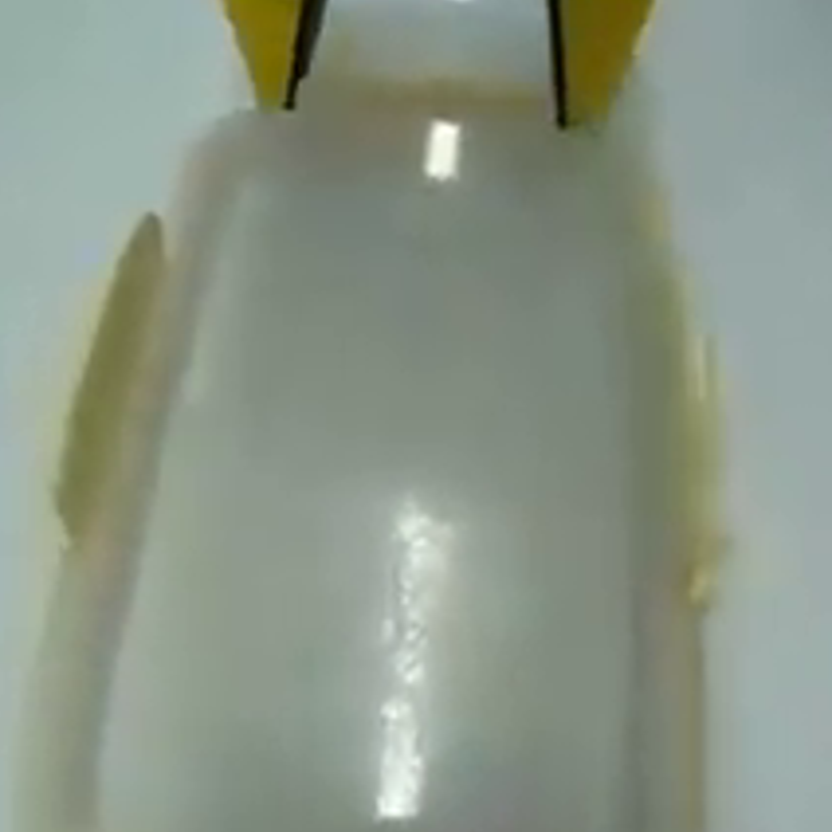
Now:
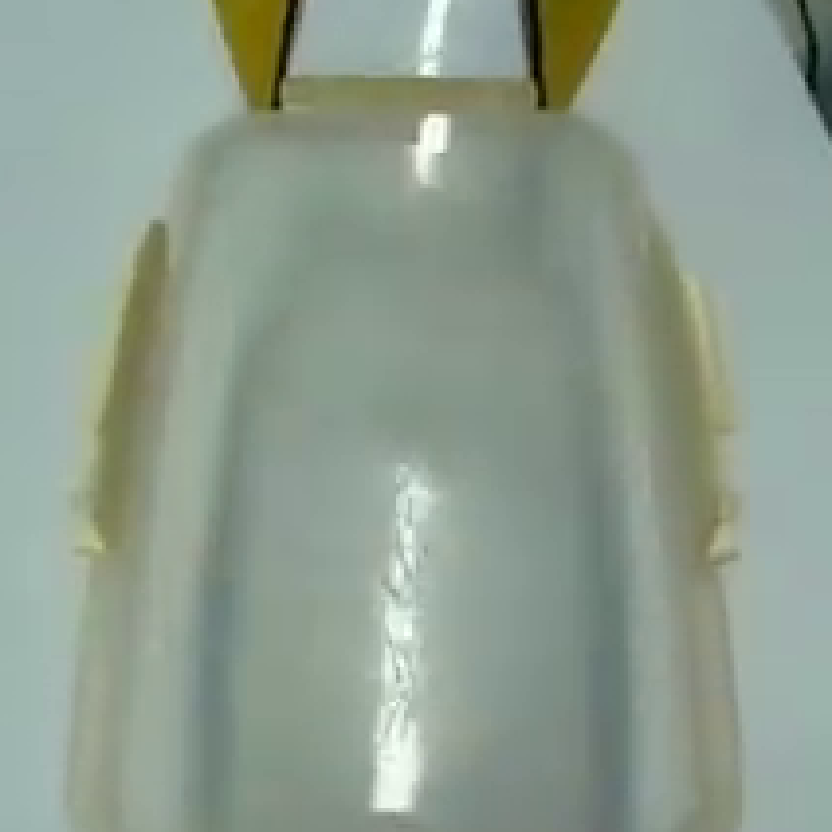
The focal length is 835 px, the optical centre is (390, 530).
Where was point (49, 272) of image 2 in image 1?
[54, 107]
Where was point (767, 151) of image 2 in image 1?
out of view
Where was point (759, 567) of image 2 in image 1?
out of view
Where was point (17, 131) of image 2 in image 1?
out of view
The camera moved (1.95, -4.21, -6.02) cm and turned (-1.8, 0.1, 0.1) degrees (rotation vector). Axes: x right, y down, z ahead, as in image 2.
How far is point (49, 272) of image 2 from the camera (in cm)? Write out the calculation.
In image 1: (54, 107)
Lens distortion: too large to triangulate
Depth ≈ 26.9 cm
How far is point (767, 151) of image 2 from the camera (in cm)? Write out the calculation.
In image 1: out of view, so can't triangulate
Depth ≈ 29.3 cm
